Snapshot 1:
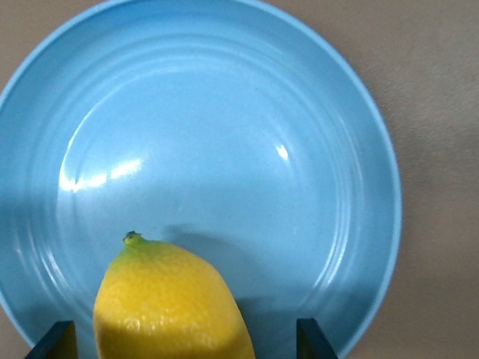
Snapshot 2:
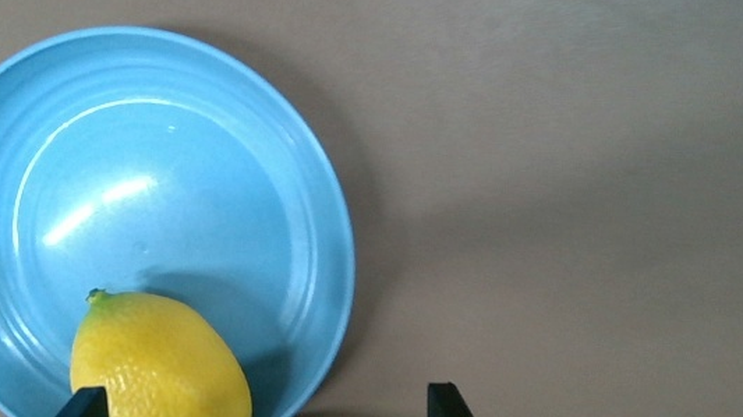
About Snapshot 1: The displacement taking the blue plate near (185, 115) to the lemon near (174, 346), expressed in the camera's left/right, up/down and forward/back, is 0 mm to the left, 93 mm down and 48 mm back.
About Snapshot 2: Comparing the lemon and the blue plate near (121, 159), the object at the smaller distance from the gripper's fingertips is the lemon.
